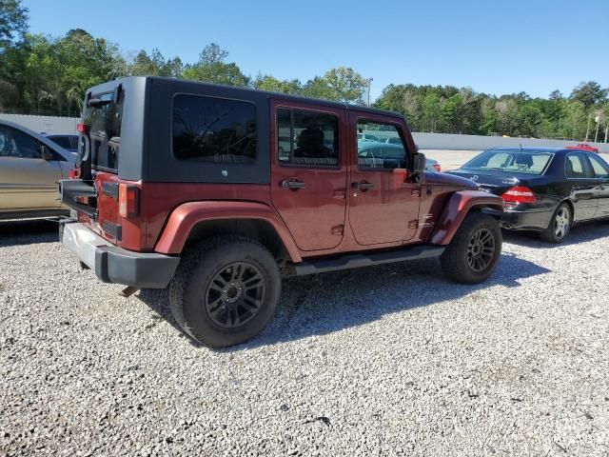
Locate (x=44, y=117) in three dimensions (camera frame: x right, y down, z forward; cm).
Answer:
(-1559, -664, 2717)

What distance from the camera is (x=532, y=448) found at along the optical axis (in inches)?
100

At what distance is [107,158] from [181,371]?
181 centimetres

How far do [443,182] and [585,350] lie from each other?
2.14 m

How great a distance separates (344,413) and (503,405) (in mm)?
1066

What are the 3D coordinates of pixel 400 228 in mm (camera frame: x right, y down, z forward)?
(996, -5, 4723)

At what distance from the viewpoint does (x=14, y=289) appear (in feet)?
14.7

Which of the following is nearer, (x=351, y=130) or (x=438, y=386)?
(x=438, y=386)

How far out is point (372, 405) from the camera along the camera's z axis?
2.89 m

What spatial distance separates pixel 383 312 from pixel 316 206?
128cm

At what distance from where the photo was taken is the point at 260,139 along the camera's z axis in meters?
3.65

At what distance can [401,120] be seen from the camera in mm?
4844

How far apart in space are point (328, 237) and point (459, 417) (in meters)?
1.88

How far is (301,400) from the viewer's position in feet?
9.55

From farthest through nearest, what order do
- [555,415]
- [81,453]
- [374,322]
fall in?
1. [374,322]
2. [555,415]
3. [81,453]

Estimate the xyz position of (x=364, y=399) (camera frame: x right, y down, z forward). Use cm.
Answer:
(39, 111, 295)

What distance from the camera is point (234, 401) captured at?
2.86 metres

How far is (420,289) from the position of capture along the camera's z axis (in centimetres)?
508

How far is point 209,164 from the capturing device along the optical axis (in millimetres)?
3396

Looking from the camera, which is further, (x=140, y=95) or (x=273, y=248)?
(x=273, y=248)

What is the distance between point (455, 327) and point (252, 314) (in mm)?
1868

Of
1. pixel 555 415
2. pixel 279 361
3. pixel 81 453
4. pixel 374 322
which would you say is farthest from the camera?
pixel 374 322

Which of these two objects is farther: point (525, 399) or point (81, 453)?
point (525, 399)
